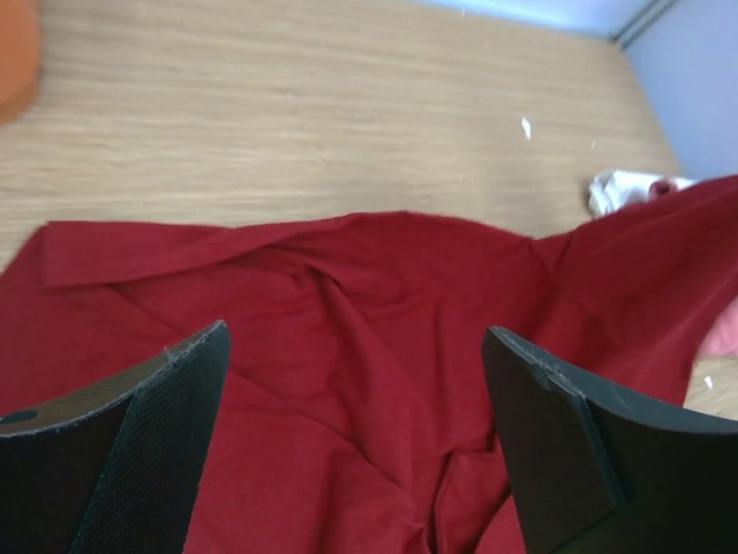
1. How far apart are the jaw tips and the red cloth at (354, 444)?
0.213 m.
